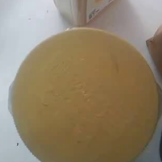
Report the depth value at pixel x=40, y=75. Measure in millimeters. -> Roughly 156 mm
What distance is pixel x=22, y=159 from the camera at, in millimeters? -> Roughly 308 mm
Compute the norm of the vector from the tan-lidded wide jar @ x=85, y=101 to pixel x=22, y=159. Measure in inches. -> Roughly 7.5 in
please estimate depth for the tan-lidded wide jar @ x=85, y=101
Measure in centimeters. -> Roughly 15.3 cm
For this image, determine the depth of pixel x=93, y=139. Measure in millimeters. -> Roughly 152 mm
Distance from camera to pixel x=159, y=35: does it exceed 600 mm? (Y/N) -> N
